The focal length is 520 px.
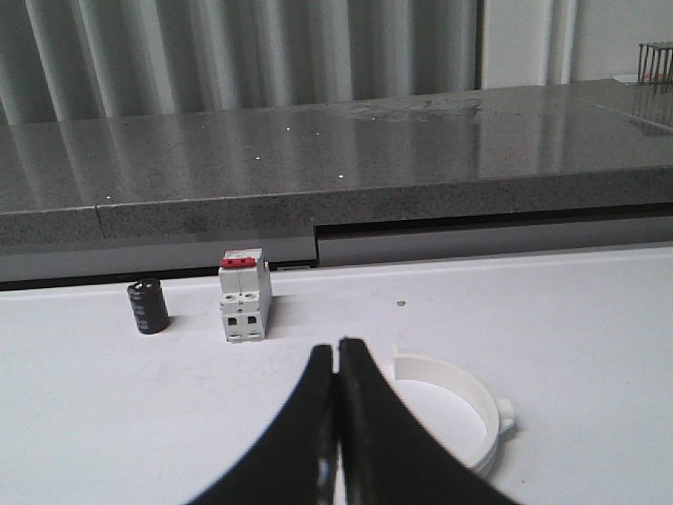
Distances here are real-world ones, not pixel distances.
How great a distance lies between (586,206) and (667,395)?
237 millimetres

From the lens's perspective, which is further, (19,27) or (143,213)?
(19,27)

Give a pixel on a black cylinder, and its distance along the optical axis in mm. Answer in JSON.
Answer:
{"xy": [147, 307], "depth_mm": 487}

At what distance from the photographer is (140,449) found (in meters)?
0.365

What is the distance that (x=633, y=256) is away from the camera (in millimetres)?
567

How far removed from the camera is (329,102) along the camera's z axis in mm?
1075

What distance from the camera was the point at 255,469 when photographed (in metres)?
0.069

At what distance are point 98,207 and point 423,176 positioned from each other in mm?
350

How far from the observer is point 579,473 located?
31.8cm

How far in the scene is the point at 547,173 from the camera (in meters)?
0.547

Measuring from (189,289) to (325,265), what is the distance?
156 millimetres

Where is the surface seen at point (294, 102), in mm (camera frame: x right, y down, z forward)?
(-79, -285, 1073)

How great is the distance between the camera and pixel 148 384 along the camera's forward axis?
43.0 cm

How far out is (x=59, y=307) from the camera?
0.562m

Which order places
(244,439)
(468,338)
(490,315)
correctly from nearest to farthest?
(244,439) < (468,338) < (490,315)

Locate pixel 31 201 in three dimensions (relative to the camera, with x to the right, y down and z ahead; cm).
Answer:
(-33.9, -4.3, 58.6)

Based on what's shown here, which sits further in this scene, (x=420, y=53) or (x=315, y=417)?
(x=420, y=53)

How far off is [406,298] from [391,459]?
459mm
